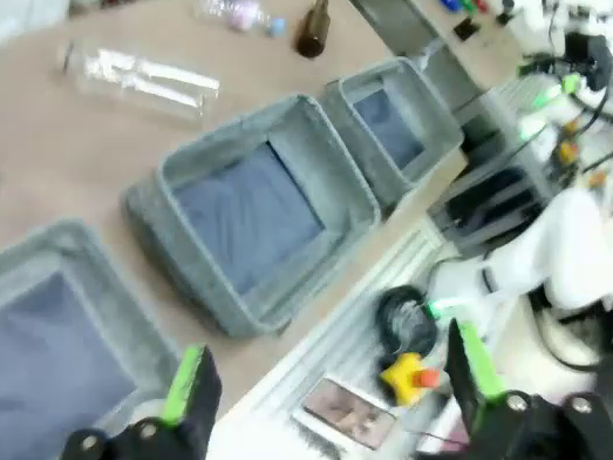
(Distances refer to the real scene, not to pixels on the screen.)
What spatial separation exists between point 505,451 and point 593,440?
2.2cm

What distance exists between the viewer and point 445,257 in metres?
1.055

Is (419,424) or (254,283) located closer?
(254,283)

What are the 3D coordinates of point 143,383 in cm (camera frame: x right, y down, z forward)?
(-17.7, 16.6, 41.7)

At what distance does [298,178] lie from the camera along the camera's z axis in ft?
2.103

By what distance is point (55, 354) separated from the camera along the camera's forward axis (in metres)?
0.379

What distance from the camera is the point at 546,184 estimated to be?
1.794 m

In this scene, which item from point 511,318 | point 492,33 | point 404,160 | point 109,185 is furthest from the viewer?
point 492,33

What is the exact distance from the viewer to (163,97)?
0.563 meters

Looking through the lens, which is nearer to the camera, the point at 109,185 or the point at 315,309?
the point at 109,185

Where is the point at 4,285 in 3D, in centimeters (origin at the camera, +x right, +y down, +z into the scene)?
(-32.1, 5.9, 36.7)

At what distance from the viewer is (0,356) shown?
34.0 centimetres

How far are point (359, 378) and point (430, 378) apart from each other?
0.452ft

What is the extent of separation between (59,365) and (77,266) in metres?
0.110

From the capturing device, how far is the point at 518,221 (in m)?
1.938

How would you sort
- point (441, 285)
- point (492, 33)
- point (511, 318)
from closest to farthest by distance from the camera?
point (441, 285), point (511, 318), point (492, 33)

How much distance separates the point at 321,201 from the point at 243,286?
194 mm

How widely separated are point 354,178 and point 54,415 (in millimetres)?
501

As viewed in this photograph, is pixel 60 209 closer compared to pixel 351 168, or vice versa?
pixel 60 209

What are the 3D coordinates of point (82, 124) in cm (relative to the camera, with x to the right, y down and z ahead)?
(-28.6, -13.4, 47.9)

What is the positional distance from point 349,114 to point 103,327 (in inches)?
19.15

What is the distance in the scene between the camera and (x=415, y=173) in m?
0.780

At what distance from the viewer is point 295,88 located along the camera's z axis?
726mm
